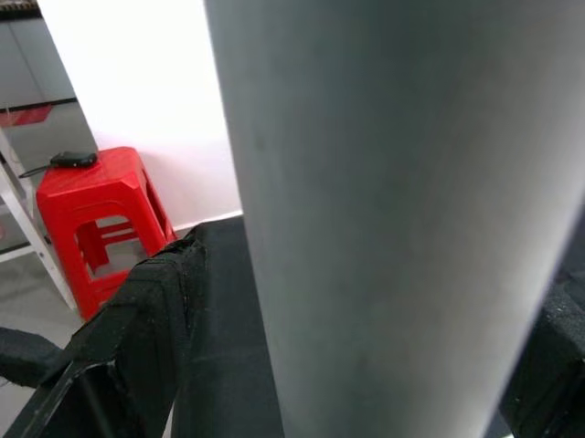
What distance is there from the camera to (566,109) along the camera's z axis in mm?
66

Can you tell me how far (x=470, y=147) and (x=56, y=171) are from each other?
1170mm

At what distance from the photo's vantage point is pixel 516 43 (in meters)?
0.056

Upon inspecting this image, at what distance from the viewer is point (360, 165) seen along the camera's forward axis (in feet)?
0.201

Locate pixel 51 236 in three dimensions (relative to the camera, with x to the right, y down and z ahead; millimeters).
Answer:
(-645, 62, 984)

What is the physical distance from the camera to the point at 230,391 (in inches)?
8.56

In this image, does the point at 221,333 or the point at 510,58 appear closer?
the point at 510,58

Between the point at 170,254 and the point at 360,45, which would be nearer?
the point at 360,45

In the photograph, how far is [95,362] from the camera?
0.194 ft

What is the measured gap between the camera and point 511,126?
0.201 feet

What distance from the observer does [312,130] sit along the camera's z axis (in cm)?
6.3

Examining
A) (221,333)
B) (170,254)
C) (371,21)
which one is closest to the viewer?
(371,21)

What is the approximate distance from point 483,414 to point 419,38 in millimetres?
75

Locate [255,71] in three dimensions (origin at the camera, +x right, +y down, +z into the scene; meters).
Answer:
(-0.007, -0.026, 0.066)

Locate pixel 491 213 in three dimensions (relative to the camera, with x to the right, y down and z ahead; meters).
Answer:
(0.035, 0.000, 0.065)

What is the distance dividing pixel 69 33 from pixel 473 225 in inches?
46.00

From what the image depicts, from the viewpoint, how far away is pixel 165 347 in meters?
0.075

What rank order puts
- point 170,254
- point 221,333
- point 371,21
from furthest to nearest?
point 221,333, point 170,254, point 371,21

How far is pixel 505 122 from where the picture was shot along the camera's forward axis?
0.060 meters

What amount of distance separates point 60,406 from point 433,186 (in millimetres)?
68

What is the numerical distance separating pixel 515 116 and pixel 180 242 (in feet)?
0.255

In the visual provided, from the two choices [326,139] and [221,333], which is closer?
[326,139]

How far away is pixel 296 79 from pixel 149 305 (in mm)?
49
